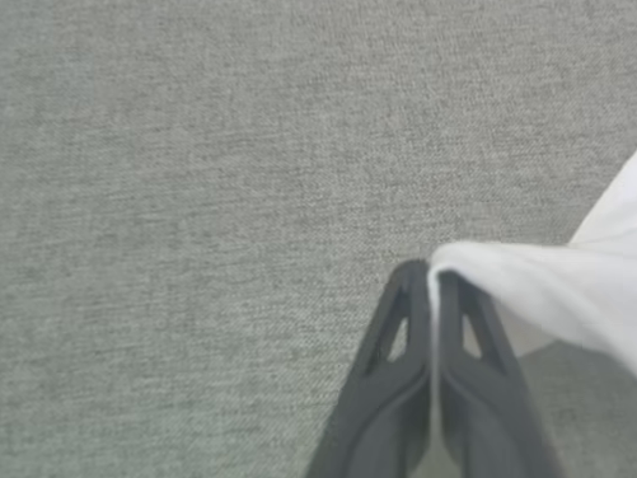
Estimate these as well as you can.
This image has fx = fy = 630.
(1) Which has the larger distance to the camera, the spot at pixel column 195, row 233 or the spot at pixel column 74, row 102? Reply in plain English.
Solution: The spot at pixel column 74, row 102 is the more distant one.
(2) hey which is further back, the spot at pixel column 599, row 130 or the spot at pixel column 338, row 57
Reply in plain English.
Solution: The spot at pixel column 338, row 57 is further.
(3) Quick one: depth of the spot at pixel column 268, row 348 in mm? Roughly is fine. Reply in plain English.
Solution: About 149mm.
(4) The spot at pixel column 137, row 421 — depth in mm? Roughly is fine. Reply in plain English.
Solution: Looks like 147mm.
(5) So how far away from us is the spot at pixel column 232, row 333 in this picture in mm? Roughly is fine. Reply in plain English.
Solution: 152mm or so.
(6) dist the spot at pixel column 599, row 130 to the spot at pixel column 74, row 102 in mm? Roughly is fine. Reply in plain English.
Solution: About 152mm, straight-line.
